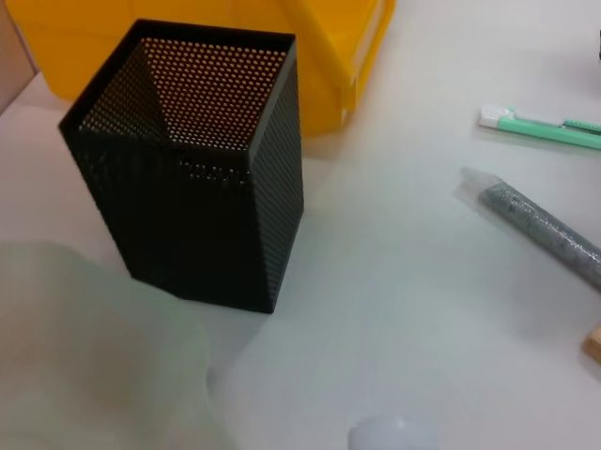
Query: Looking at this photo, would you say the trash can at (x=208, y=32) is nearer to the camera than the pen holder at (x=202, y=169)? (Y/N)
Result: N.
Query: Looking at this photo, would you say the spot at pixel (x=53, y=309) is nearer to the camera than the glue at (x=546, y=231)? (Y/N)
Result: Y.
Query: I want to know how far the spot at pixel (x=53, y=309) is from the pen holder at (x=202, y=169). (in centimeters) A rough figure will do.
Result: Around 9 centimeters.
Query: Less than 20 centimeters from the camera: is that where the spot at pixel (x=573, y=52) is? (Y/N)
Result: N.
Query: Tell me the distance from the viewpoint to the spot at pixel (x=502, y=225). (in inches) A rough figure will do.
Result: Around 12 inches.
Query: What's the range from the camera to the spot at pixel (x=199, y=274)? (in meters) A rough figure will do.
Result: Around 0.26 meters.
